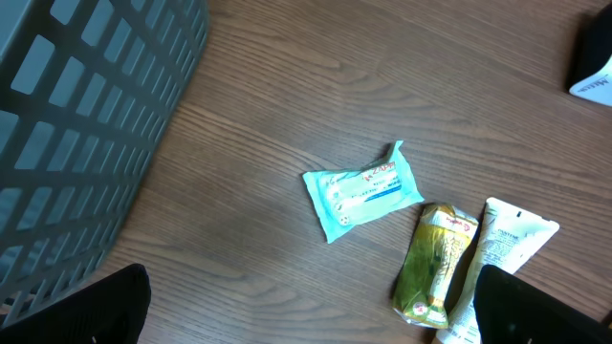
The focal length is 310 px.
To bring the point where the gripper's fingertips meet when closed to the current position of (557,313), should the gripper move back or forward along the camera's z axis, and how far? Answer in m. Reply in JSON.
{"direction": "back", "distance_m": 0.031}

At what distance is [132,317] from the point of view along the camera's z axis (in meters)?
0.088

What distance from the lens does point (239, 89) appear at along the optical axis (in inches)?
14.72

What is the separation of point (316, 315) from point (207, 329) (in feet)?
0.414

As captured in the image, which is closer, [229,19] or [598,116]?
[229,19]

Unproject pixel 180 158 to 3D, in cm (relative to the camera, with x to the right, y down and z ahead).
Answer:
(-14.9, -1.8, 36.3)

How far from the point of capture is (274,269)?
36.7 cm

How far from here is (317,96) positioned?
384 mm

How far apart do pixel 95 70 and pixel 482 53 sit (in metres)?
0.434

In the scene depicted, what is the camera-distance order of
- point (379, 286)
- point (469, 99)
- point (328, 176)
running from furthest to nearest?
1. point (469, 99)
2. point (379, 286)
3. point (328, 176)

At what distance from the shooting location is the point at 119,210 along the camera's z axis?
1.019ft

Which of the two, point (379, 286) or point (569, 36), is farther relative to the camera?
point (569, 36)

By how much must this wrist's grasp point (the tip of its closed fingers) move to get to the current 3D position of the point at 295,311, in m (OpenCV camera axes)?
(-0.013, 0.129, 0.271)

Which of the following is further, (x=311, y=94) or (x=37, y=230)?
(x=311, y=94)

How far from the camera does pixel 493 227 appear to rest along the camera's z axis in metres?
0.372

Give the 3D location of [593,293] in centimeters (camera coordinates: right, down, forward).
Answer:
(37.2, 15.7, 40.1)

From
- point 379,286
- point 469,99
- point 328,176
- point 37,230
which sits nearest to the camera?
point 37,230

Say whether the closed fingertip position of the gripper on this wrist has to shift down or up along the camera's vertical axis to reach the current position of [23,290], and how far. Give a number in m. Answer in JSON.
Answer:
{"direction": "down", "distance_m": 0.043}

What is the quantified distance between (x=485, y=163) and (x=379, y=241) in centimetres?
17.2

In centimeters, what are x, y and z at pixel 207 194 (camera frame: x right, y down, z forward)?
(-11.7, 2.5, 36.4)

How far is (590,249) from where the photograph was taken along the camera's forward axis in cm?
40.5

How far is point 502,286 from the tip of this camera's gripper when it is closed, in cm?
5.4

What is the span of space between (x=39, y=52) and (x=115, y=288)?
0.395 feet

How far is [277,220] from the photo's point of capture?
1.214ft

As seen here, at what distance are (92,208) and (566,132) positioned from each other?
1.813ft

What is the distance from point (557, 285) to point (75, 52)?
543 millimetres

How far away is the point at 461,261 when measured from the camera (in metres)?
0.387
